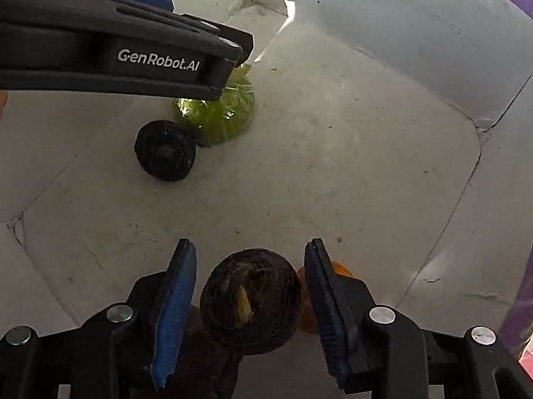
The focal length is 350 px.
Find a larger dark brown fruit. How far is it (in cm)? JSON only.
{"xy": [251, 300], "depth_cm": 9.6}
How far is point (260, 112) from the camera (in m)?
0.24
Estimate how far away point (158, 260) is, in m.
0.20
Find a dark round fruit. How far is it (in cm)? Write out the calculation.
Location: (164, 146)
Opposite edges: (136, 136), (193, 164)
Span in pixels = sqrt((193 - 136)^2 + (164 - 136)^2) = 64 px
True span ≈ 4.1 cm
Distance = focal length * true span / span in pixels = 350 * 4.1 / 64 = 22.4 cm
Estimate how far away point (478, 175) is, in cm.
19.4
